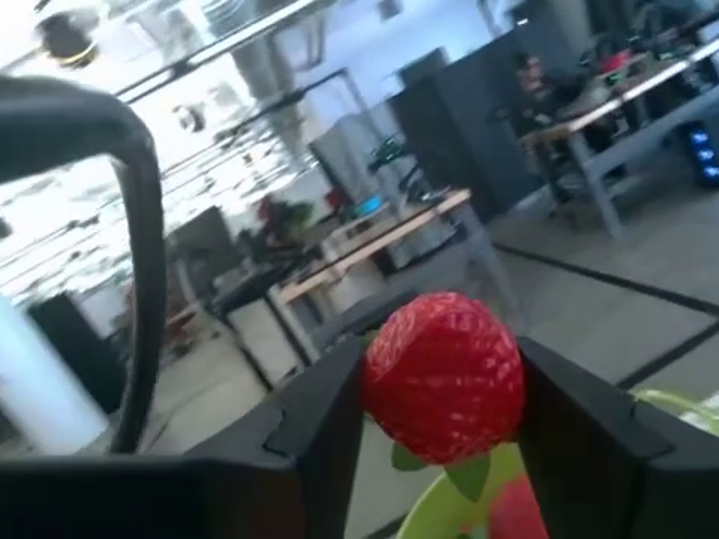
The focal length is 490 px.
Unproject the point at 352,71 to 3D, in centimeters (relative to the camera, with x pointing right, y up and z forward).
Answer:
(-5.2, 169.0, 415.8)

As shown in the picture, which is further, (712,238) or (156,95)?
(156,95)

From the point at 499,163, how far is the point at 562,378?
4253 mm

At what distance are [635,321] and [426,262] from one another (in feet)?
5.45

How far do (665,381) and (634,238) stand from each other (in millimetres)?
1542

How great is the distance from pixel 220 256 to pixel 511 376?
335.6 cm

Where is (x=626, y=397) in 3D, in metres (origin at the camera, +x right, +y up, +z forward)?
(0.041, -0.020, 0.072)

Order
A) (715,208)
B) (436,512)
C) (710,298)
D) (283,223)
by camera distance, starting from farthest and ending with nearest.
(283,223), (715,208), (710,298), (436,512)

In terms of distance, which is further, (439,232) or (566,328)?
(439,232)

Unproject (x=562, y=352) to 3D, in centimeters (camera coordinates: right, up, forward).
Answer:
(102.8, -42.2, 237.7)

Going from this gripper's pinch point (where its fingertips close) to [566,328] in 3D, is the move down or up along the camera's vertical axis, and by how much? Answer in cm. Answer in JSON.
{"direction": "down", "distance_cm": 30.3}

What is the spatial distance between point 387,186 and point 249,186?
4.572 feet

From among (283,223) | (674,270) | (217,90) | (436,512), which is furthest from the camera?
(217,90)

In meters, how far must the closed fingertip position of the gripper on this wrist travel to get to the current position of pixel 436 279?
3.57

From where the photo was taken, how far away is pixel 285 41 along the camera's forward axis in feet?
13.54

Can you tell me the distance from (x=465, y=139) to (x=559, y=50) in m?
0.99

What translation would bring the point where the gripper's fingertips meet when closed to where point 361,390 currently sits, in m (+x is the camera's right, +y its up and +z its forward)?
(-0.018, -0.002, -0.017)

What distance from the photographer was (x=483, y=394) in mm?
85

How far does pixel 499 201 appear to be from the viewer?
161.30 inches

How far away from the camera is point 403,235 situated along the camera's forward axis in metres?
2.84

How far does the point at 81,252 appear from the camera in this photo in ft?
15.15

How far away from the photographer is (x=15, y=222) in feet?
14.86

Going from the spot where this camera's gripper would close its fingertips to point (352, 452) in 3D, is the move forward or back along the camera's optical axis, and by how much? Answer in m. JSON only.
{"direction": "back", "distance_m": 0.022}

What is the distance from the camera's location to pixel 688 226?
9.203 feet

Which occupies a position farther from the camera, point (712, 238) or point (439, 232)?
point (439, 232)

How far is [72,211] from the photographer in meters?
4.56

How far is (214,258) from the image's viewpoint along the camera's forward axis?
329.6cm
